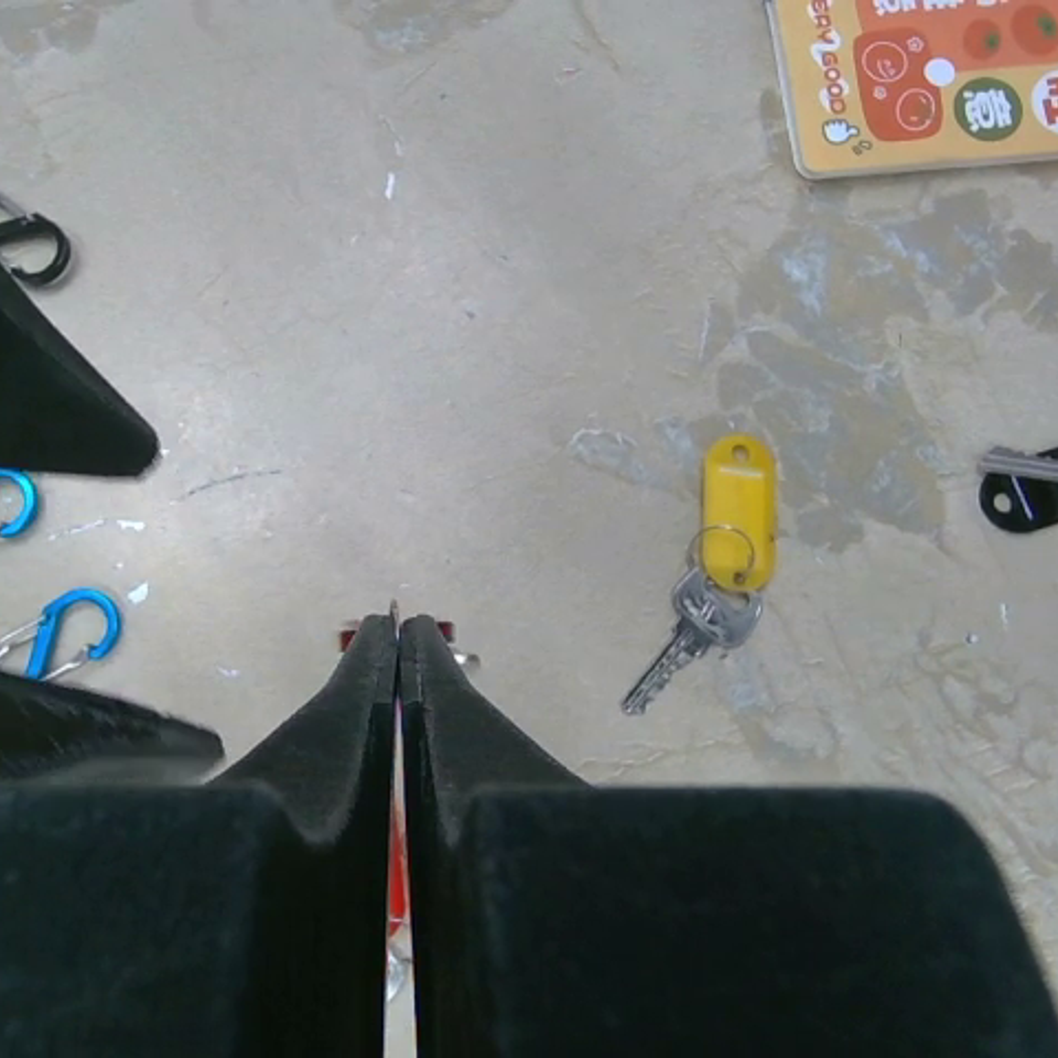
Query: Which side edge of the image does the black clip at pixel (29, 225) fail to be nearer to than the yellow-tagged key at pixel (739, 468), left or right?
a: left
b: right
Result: b
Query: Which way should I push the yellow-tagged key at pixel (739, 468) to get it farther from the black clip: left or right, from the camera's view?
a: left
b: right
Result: b
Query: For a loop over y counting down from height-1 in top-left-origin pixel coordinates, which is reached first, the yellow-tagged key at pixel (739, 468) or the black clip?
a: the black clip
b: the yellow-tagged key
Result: b
